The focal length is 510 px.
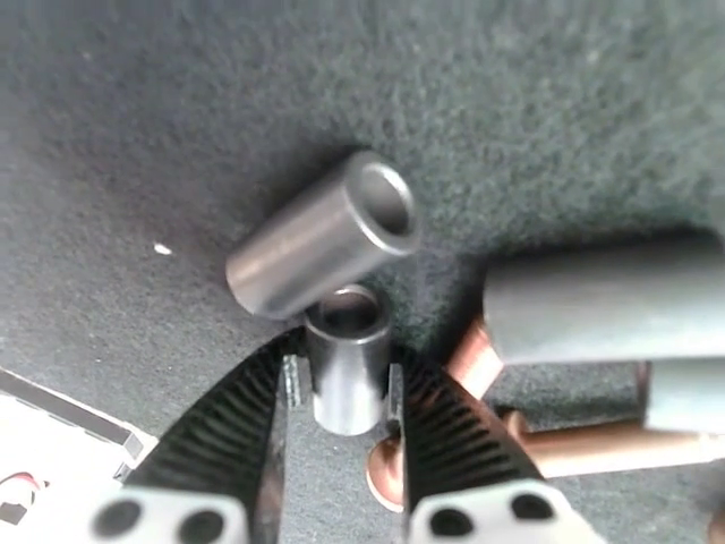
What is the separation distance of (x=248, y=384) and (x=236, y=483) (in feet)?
0.09

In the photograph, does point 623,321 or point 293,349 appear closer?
point 623,321

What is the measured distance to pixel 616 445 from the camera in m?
0.12

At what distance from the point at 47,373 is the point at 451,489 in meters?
0.19

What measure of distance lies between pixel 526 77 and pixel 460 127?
1.3cm

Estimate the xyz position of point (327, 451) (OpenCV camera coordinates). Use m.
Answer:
(-0.011, 0.070, 0.193)

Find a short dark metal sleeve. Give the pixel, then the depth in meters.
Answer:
(347, 340), 0.106 meters

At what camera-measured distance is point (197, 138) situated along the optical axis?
0.10m

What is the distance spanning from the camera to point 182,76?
0.10 m

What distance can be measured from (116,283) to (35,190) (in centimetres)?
3.4

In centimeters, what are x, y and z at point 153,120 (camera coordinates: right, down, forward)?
(-4.1, -2.9, 10.5)

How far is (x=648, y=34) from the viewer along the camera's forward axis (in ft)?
0.23

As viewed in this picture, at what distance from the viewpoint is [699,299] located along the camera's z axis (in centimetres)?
8.2

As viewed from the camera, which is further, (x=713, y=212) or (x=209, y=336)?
(x=209, y=336)

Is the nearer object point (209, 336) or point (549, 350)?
point (549, 350)

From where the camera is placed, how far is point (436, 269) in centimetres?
11.2

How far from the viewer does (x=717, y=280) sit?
3.18 inches

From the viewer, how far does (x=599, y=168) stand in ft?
0.28
